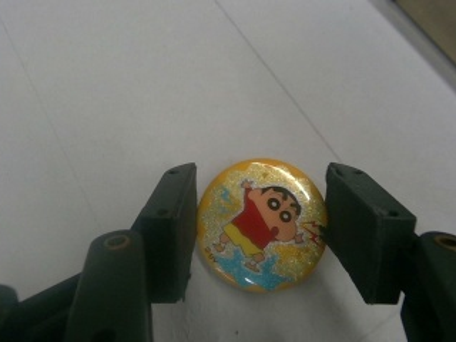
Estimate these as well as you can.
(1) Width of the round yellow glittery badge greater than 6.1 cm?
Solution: No
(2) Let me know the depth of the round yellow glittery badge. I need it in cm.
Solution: It's 8.4 cm away.
